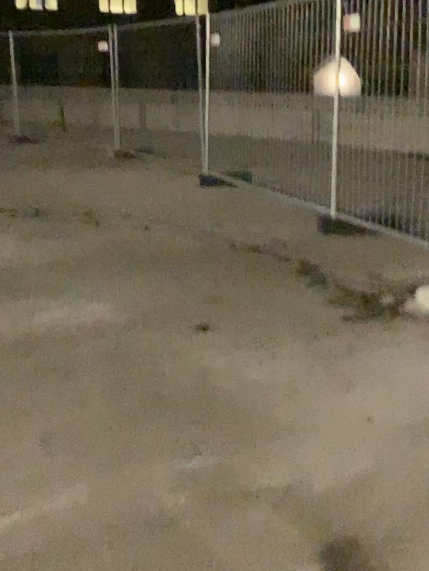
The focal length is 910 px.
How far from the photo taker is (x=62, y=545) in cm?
254

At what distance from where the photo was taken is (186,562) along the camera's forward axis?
2.46 meters

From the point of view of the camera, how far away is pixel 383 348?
14.1 ft

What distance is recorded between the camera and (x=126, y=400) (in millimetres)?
3635

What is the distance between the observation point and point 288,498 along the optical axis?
280cm

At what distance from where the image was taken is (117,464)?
10.0 feet

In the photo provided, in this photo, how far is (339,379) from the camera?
3.88 meters

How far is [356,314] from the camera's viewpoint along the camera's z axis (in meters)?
4.95
